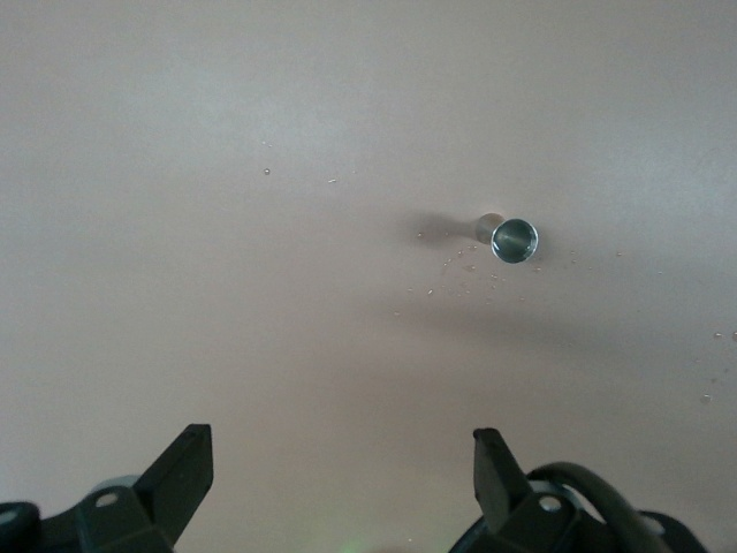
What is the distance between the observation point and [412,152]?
0.564 metres

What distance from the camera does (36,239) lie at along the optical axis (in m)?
0.619

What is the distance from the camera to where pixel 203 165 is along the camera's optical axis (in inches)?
22.94

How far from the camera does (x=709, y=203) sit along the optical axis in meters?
0.556

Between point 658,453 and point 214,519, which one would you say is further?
point 214,519

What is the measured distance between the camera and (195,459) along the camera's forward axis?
0.137 m

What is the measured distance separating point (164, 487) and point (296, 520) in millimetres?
668

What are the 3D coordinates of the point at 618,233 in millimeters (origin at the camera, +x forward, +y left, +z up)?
(571, -318, 62)

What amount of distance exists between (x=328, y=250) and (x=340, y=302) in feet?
0.240

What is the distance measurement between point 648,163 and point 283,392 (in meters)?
0.573

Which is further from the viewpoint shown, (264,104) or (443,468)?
(443,468)

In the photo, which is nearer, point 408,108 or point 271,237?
point 408,108

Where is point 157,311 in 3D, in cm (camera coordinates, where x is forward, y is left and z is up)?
(63.3, 30.6, -4.3)

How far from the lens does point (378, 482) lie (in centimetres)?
67.5

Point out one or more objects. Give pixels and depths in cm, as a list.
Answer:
- jigger [514, 239]: 47.4 cm

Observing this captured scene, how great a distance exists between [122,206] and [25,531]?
592 mm

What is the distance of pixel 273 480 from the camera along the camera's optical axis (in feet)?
2.249

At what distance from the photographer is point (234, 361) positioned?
0.644m
